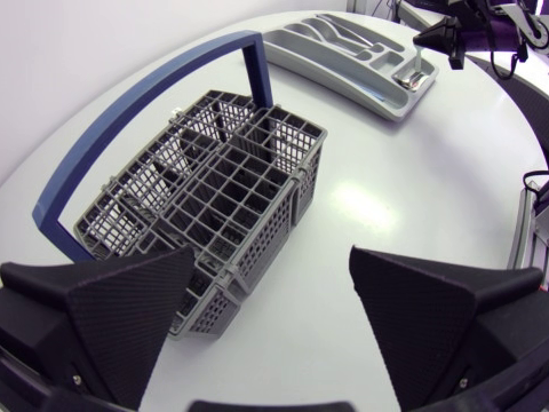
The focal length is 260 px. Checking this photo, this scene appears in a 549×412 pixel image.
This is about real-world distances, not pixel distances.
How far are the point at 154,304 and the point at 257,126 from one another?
194mm

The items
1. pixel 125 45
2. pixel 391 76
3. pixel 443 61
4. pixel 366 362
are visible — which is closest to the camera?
pixel 366 362

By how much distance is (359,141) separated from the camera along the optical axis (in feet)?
1.256

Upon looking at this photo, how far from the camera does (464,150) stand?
1.213ft

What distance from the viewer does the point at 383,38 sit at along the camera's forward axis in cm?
50.5

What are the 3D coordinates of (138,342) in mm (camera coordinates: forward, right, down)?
(63, -41, 42)

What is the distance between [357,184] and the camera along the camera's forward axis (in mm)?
342

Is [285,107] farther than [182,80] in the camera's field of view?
No

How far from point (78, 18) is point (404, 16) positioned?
136.7cm

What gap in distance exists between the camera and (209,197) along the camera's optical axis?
0.700ft

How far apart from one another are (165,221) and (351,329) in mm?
216

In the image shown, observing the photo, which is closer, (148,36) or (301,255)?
(301,255)

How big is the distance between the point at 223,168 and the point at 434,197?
296 millimetres

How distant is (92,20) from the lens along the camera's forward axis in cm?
36.4

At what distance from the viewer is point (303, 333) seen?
252 mm

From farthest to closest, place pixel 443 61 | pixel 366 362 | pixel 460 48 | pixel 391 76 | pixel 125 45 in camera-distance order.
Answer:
pixel 443 61 > pixel 125 45 > pixel 391 76 > pixel 460 48 > pixel 366 362

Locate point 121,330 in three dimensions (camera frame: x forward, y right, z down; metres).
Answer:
(0.056, -0.041, 0.035)

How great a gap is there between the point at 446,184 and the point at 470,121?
21.7 cm

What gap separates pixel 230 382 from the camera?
0.739ft

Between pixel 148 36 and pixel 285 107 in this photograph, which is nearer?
pixel 285 107

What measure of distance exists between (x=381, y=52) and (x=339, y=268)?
49.7cm

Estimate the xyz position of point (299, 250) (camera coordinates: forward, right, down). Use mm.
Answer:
(300, 29, 52)

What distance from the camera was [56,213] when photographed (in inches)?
4.04
